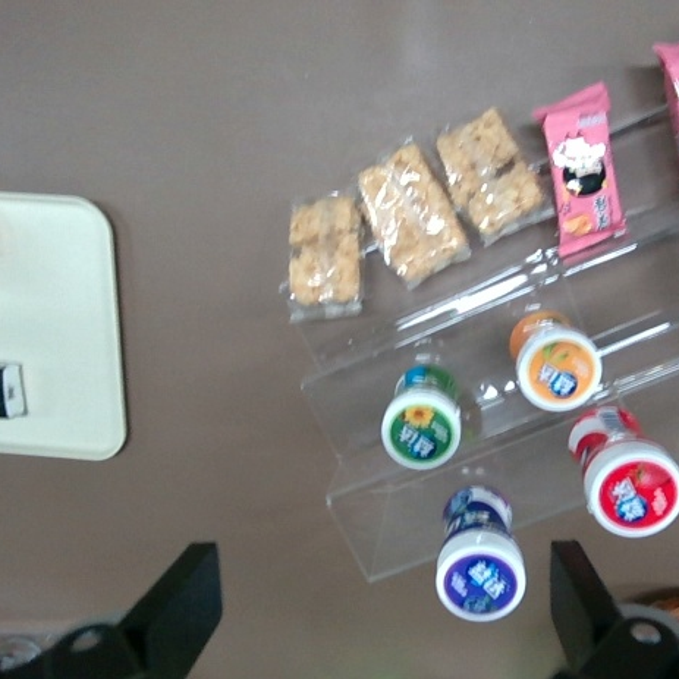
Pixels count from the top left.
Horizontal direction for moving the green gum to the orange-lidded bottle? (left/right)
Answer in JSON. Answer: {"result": "right"}
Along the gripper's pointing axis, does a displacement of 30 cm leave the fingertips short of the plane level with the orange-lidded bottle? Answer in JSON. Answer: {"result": false}
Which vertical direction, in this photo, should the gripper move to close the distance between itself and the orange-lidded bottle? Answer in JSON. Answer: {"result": "up"}
